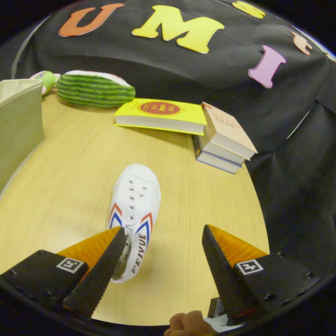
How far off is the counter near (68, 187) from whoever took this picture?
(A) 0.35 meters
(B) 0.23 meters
(B) 0.23 meters

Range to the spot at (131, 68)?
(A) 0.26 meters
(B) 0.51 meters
(B) 0.51 meters

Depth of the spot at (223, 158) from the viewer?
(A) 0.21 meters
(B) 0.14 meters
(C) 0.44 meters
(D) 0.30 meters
(C) 0.44 meters

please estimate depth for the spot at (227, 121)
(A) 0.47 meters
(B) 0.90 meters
(A) 0.47 meters

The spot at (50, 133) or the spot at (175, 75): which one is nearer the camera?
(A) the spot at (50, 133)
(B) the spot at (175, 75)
(A) the spot at (50, 133)

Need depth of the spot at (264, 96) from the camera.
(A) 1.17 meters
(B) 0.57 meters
(B) 0.57 meters

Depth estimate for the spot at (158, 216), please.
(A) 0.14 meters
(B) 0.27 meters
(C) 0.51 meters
(B) 0.27 meters

